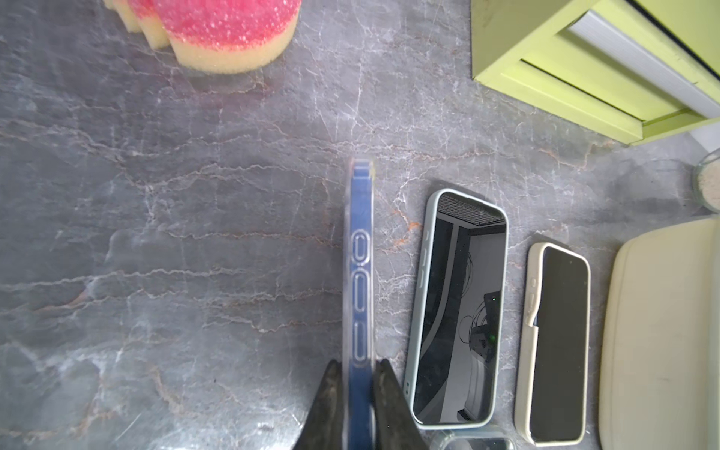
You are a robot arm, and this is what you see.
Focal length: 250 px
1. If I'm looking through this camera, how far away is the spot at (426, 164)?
18.9cm
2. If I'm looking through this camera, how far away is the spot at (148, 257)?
12.0cm
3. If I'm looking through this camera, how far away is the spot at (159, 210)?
12.3cm
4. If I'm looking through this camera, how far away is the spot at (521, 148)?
23.5cm
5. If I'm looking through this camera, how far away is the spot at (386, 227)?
17.1cm
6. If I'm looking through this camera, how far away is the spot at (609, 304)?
25.9cm
